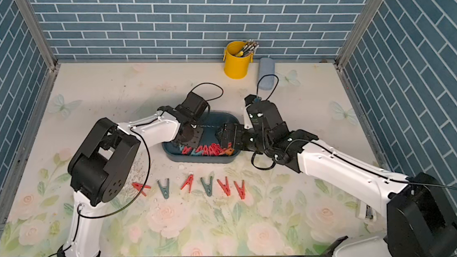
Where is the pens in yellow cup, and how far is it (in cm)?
(248, 49), 105.4 cm
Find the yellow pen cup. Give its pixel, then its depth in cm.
(236, 66), 114.8 cm
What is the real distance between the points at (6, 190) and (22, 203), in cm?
11.7
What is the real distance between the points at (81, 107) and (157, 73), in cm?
31.3
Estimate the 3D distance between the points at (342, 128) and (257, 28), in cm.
46.2
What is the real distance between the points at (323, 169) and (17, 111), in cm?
94.8
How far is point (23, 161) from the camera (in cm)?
98.1
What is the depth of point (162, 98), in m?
1.150
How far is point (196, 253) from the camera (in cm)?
78.9
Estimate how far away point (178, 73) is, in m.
1.200
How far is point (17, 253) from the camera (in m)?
0.793
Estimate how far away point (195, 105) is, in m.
0.803
